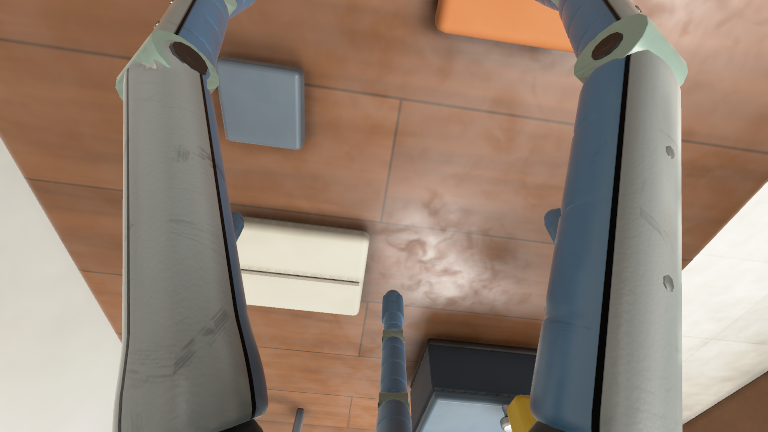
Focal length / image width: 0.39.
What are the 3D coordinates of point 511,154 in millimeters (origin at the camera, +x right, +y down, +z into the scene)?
(126, -61, 315)

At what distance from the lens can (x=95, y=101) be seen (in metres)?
0.293

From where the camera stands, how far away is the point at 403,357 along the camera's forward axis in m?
0.176

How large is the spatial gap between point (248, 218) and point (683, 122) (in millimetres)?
442

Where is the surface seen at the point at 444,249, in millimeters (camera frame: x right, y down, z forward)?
(74, 41, 388)

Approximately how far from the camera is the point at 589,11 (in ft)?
0.240

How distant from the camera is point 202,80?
0.065m

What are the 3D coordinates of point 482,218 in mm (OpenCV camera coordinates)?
(112, 3, 360)

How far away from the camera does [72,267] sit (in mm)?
541

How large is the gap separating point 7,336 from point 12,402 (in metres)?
0.107

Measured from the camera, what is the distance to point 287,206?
356 millimetres

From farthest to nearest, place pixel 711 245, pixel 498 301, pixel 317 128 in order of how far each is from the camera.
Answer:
1. pixel 711 245
2. pixel 498 301
3. pixel 317 128

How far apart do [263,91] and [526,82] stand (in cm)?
22.5

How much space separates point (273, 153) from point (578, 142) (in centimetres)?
30.5

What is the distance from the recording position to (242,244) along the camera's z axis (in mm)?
361

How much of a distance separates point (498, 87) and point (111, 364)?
87.4cm

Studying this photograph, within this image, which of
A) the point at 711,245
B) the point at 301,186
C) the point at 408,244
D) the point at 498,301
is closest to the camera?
the point at 301,186

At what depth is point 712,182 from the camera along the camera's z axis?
12.92 inches

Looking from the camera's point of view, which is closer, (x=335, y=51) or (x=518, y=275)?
(x=335, y=51)

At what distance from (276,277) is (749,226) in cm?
200.8

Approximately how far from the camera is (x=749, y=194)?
13.21 inches

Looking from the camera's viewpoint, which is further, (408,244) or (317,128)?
(408,244)
